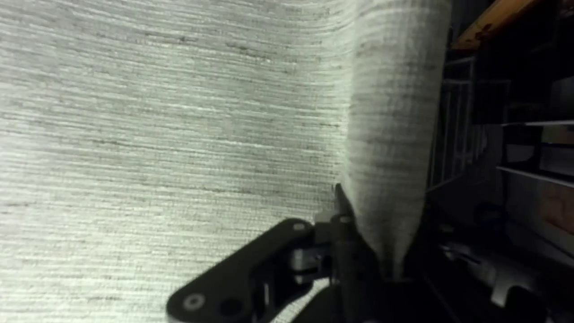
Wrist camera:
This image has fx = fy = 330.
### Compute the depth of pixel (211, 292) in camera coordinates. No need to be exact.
That's 9 centimetres.

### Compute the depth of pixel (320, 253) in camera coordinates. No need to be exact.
That's 12 centimetres.

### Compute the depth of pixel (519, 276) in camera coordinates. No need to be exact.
That's 10 centimetres.

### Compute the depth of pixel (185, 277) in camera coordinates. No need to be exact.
That's 19 centimetres.

